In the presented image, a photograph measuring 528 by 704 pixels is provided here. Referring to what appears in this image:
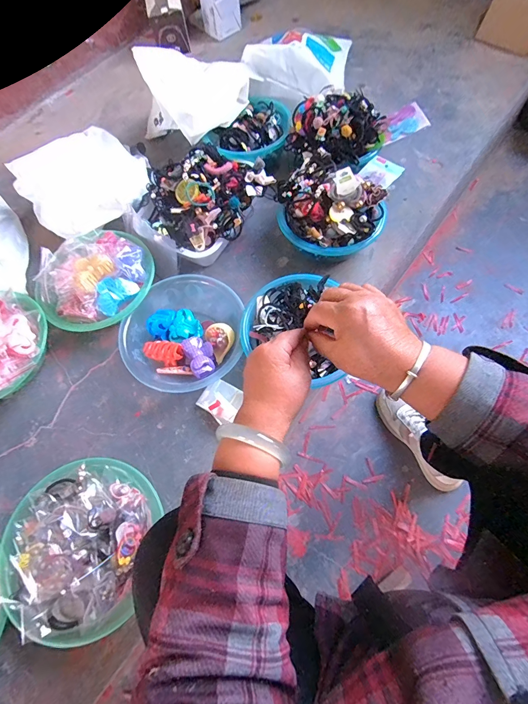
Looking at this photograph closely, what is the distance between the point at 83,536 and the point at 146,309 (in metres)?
0.41

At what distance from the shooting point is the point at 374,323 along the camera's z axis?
11.76 inches

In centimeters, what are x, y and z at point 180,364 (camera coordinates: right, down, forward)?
(-16.4, 2.4, 67.1)

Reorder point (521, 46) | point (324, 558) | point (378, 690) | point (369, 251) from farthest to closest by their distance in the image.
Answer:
point (521, 46) → point (369, 251) → point (324, 558) → point (378, 690)

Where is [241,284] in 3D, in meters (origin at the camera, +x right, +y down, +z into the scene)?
(-0.051, -0.153, 0.763)

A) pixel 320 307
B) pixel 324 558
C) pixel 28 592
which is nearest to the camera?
pixel 320 307

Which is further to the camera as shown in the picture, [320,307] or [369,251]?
[369,251]

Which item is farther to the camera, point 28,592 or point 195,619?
point 28,592

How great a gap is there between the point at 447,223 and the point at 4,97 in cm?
138.8

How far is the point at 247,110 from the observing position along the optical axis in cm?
85.9

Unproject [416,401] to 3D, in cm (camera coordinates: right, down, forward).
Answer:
(13.4, 4.4, 29.9)

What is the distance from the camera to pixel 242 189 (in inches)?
28.72

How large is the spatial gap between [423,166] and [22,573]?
3.789ft

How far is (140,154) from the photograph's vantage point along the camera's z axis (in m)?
0.89

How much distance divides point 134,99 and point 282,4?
29.26 inches

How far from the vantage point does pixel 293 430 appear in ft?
2.62

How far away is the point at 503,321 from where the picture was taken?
89.3cm

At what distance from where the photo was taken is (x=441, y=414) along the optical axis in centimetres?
28.9

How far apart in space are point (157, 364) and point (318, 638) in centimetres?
49.9

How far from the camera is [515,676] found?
18.4 centimetres

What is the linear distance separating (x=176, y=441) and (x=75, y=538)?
205mm

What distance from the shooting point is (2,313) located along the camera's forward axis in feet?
2.11
